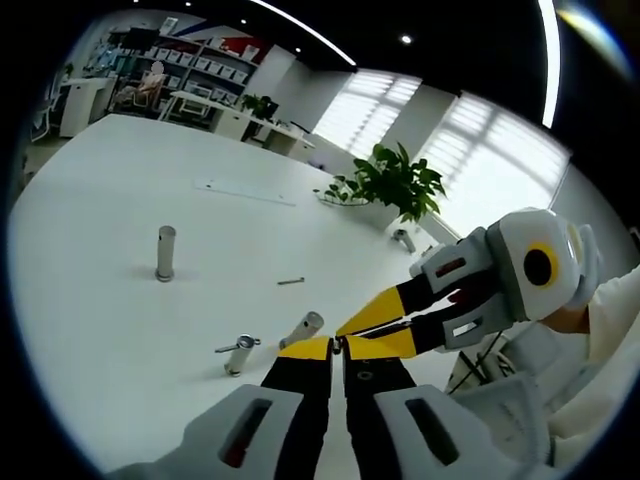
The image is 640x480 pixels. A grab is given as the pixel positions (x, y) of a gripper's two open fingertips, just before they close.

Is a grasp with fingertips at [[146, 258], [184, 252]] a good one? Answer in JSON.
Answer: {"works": true}

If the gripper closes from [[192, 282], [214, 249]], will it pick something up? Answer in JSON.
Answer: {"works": false, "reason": "misses"}

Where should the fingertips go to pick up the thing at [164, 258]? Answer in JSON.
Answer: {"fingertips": [[148, 251], [182, 254]]}

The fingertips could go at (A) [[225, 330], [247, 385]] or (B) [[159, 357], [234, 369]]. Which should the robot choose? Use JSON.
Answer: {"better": "A", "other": "finger_hits_object"}

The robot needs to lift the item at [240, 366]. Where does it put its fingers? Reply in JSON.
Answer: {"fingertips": [[230, 339], [237, 375]]}

